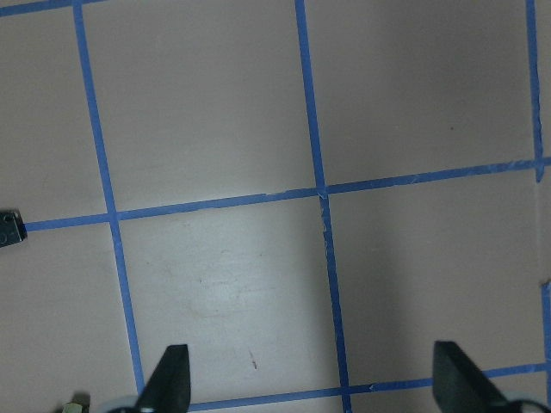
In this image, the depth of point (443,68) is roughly 17.0 inches.
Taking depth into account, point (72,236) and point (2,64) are 8.0 inches apart.
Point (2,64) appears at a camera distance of 17.2 inches.
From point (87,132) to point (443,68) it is 15.7 inches.
